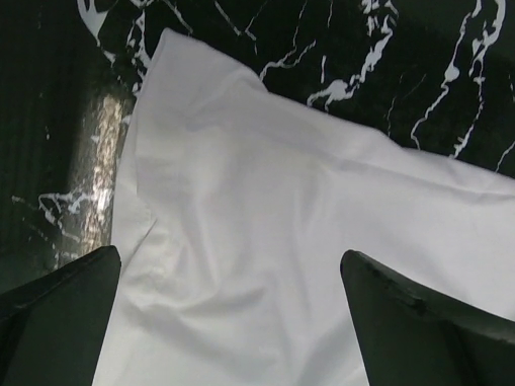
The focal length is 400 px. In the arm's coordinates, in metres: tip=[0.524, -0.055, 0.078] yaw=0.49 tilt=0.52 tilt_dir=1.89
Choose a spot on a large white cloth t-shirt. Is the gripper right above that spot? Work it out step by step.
Large white cloth t-shirt: pixel (247, 191)
Spot straight below the gripper: (221, 205)
Error right in the image ≈ 0.013 m
Error up in the image ≈ 0.007 m
Image right, in the arm's axes = (cos(yaw), sin(yaw)) = (cos(0.49), sin(0.49)) = (0.882, 0.471)
Image up, in the arm's axes = (-sin(yaw), cos(yaw)) = (-0.471, 0.882)
Move = error right × image right + error up × image up = 0.013 × (0.882, 0.471) + 0.007 × (-0.471, 0.882) = (0.008, 0.012) m
Goal = tip + move = (0.524, -0.055) + (0.008, 0.012) = (0.532, -0.043) m
Distance to move = √(0.008² + 0.012²) = 0.014 m
Lined up (within 0.02 m)? 0.014 < 0.02, so yes
